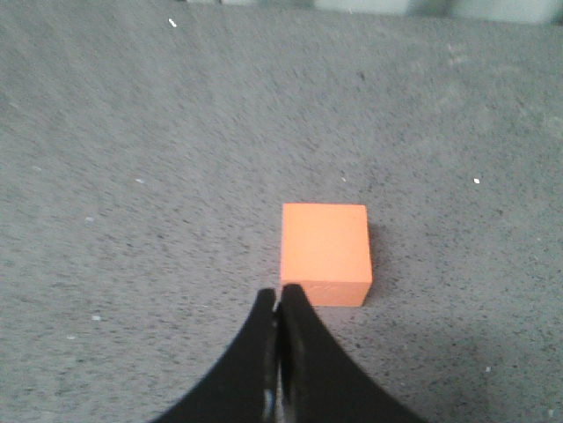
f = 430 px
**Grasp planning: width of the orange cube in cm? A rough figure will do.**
6 centimetres

